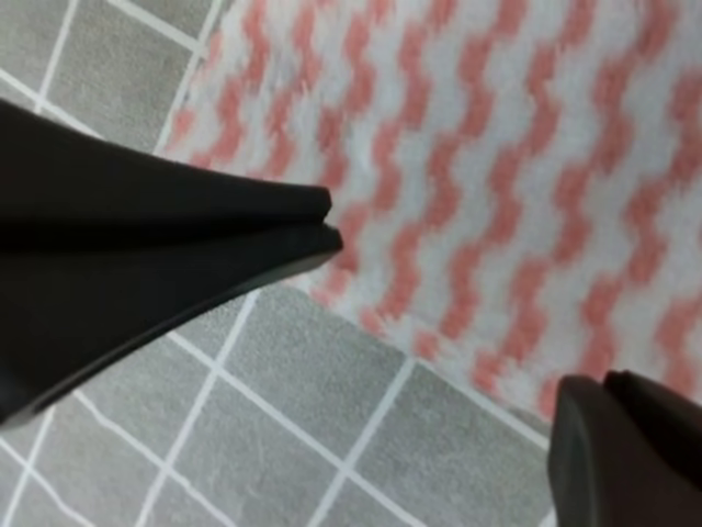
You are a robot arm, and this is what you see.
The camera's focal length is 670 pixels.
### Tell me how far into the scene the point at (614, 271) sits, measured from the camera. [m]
Roughly 0.142 meters from the viewpoint.

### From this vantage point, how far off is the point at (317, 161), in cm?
Roughly 16.6 centimeters from the viewpoint.

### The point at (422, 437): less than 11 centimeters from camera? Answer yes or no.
No.

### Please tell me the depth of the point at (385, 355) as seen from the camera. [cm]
17.3 centimeters from the camera.

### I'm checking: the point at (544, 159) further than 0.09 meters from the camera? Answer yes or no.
Yes.

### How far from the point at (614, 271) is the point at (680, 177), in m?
Around 0.023 meters, point to point.

